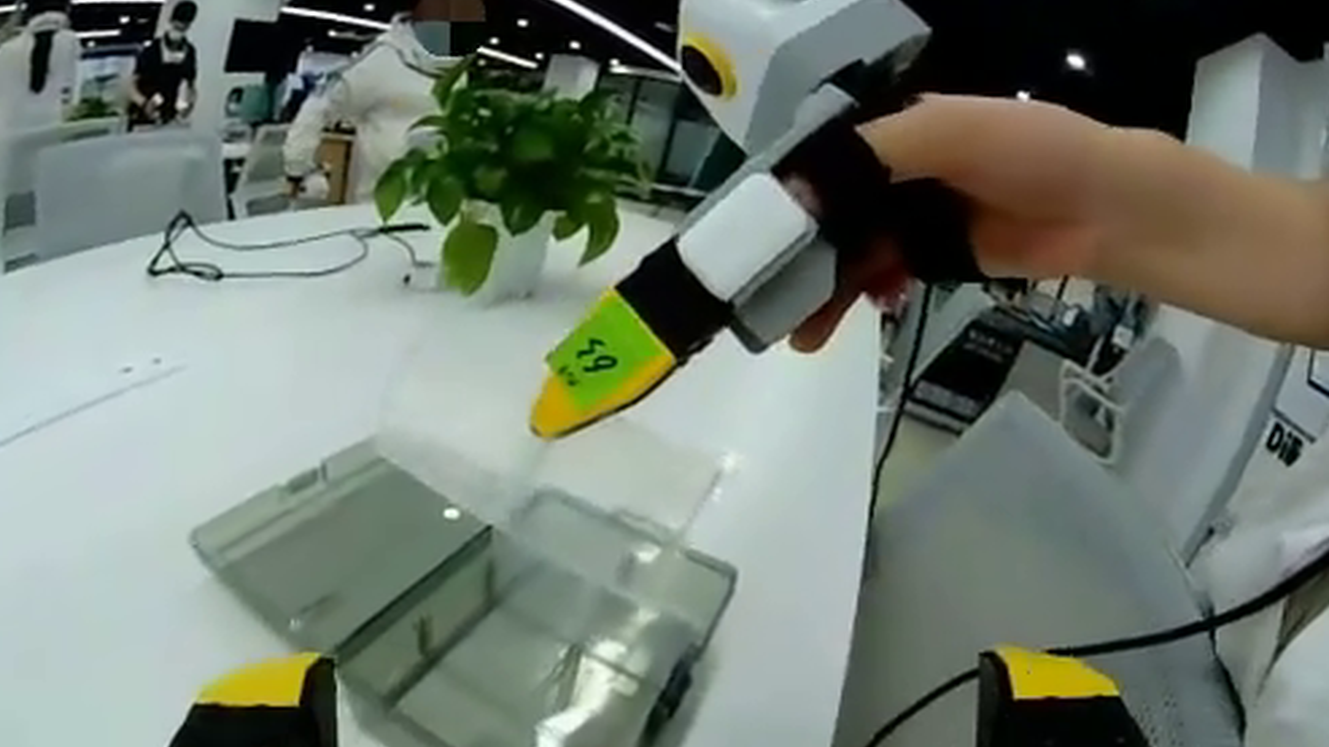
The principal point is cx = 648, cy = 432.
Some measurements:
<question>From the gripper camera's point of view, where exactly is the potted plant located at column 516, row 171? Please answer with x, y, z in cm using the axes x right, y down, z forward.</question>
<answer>-16.0, -28.3, 61.2</answer>
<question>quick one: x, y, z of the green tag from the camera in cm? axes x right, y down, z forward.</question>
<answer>-1.0, -1.7, 14.9</answer>
